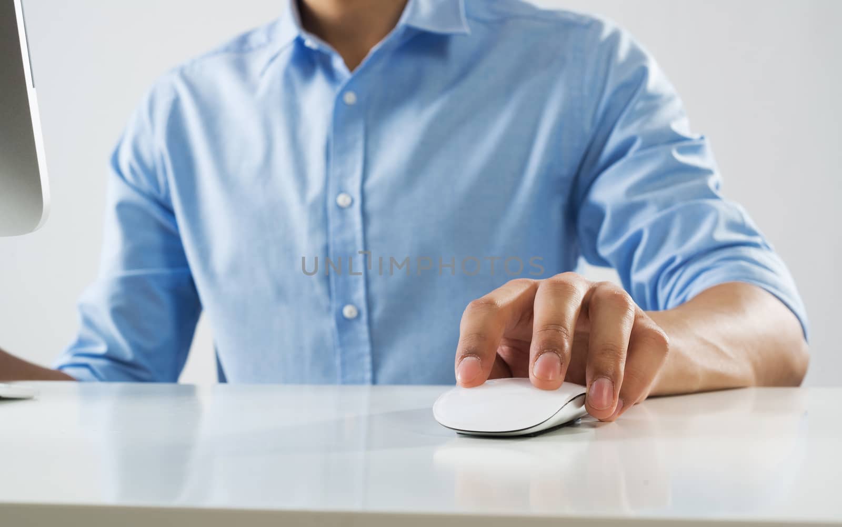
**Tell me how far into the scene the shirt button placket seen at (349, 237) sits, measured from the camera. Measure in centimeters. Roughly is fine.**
95 centimeters

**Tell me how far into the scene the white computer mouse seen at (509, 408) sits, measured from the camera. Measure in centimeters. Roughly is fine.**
49 centimeters

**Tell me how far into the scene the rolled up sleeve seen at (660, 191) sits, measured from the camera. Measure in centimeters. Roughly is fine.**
87 centimeters

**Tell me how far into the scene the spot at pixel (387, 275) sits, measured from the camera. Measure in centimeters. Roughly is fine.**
94 centimeters

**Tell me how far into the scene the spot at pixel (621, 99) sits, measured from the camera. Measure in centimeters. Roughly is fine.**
94 centimeters

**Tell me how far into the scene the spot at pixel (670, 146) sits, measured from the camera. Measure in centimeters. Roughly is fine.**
89 centimeters

